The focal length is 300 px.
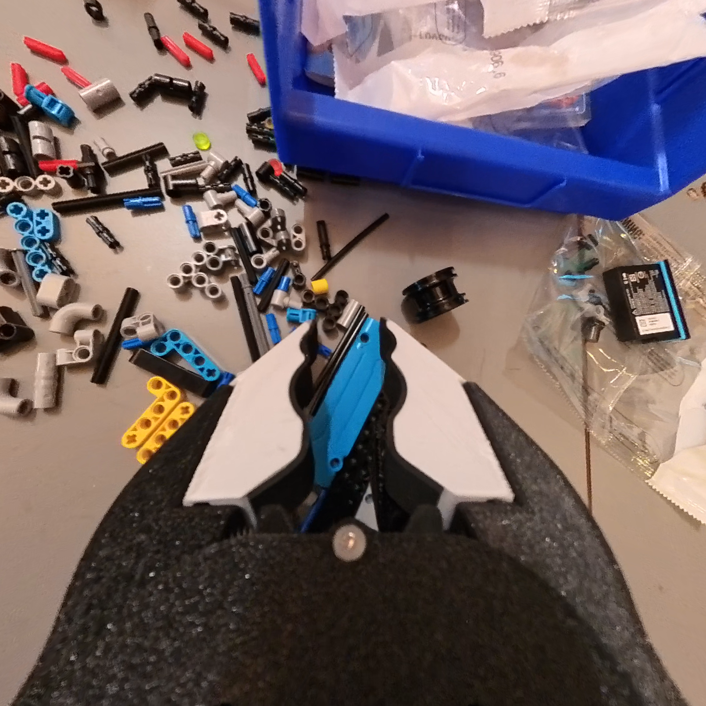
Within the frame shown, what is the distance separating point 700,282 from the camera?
217 mm

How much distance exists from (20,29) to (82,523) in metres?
0.241

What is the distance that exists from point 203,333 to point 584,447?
23.8cm

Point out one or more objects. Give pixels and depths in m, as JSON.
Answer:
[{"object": "black wheel hub", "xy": [433, 294], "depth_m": 0.151}, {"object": "blue bin", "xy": [420, 153], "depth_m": 0.132}, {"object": "black rod", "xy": [332, 368], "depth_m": 0.160}, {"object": "black box", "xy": [645, 302], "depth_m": 0.198}]

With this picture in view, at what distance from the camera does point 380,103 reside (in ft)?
0.477

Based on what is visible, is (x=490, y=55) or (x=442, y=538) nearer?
(x=442, y=538)

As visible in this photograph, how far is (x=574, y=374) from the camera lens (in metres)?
0.193

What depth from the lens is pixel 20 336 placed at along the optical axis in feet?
0.422

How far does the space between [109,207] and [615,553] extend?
349 mm

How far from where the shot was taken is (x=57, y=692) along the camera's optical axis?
40 mm

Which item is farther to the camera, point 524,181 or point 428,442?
point 524,181

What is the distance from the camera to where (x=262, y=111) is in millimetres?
164

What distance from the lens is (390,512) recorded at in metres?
0.153

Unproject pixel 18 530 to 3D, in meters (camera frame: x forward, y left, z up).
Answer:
(0.126, 0.142, -0.075)

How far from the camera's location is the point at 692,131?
0.482 ft

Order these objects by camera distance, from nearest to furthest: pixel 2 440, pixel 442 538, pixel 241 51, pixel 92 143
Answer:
pixel 442 538 < pixel 2 440 < pixel 92 143 < pixel 241 51

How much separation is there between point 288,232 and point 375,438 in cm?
12.2

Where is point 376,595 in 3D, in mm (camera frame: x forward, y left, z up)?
(45, -4, -37)
